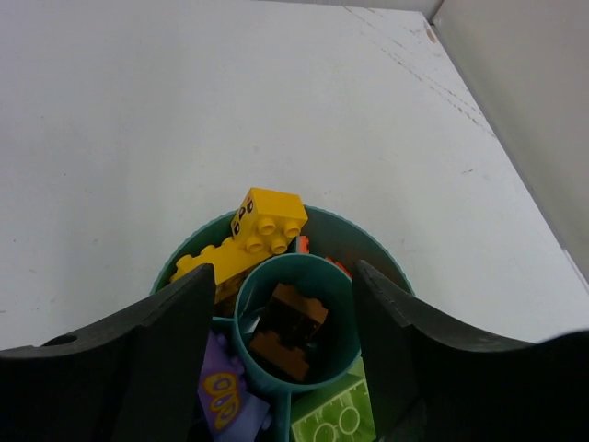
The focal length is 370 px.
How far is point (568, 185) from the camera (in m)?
0.40
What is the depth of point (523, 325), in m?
0.32
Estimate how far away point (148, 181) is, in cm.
31.5
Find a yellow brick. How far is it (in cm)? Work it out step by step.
Pixel: (271, 216)
Edge pixels: (251, 251), (285, 193)
Apparent span = sqrt((285 - 251)^2 + (251 - 193)^2) = 67 px
Actual span ≈ 3.8 cm
Depth = focal length * actual span / apparent span = 370 * 3.8 / 67 = 21.0 cm
